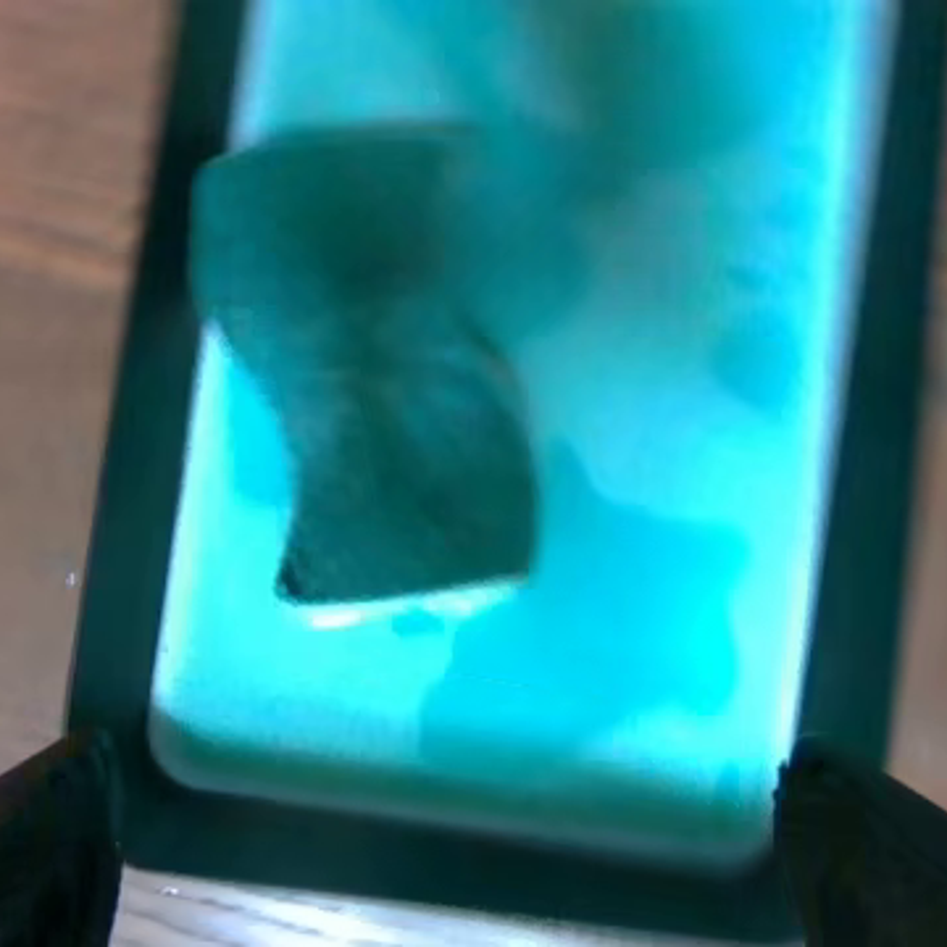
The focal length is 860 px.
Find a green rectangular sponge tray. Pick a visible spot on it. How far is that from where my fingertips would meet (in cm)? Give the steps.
Where the fingertips would meet: pixel (443, 777), depth ≈ 9.5 cm
Green rectangular sponge tray: pixel (501, 753), depth ≈ 22.9 cm
Ahead = object depth − fingertip depth = 22.9 − 9.5 = 13.4 cm
Right of the fingertips ≈ 1.4 cm
Down from the fingertips ≈ 4.1 cm
Straight-line distance = √(ahead² + right² + down²) = √(13.4² + 1.4² + 4.1²) = 14.1 cm
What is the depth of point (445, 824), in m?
0.23
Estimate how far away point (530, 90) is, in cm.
23.5
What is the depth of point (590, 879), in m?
0.23
